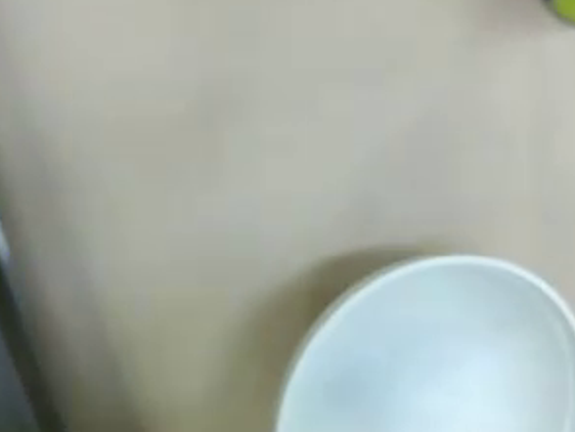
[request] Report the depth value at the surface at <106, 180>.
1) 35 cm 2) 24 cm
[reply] 2)
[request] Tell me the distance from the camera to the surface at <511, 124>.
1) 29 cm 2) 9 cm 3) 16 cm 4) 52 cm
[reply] 1)
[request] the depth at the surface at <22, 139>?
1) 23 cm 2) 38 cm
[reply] 1)
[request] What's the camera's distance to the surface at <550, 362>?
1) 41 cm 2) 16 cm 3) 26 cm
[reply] 3)
